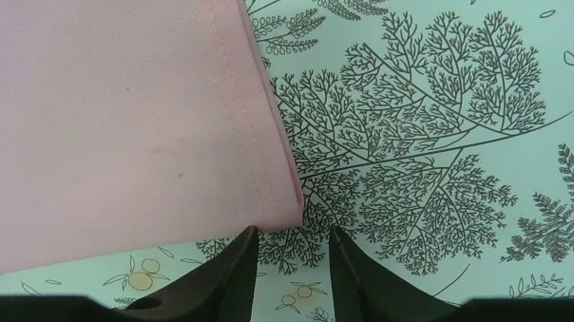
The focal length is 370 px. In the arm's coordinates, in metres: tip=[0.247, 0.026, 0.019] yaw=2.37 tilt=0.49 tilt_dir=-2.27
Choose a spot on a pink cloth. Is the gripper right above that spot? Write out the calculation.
Pink cloth: at (138, 133)
Where the gripper would land: (293, 224)
Error right in the image ≈ -0.060 m
Error up in the image ≈ 0.039 m
Image right, in the arm's axes = (cos(yaw), sin(yaw)) = (cos(2.37), sin(2.37)) = (-0.717, 0.697)
Image up, in the arm's axes = (-sin(yaw), cos(yaw)) = (-0.697, -0.717)
Move = error right * image right + error up * image up = -0.060 * (-0.717, 0.697) + 0.039 * (-0.697, -0.717) = (0.016, -0.070) m
Goal = tip + move = (0.247, 0.026) + (0.016, -0.070) = (0.263, -0.044) m
Distance to move = sqrt(0.016^2 + (-0.070)^2) = 0.072 m
Lined up (within 0.02 m)? 0.072 >= 0.02, so no
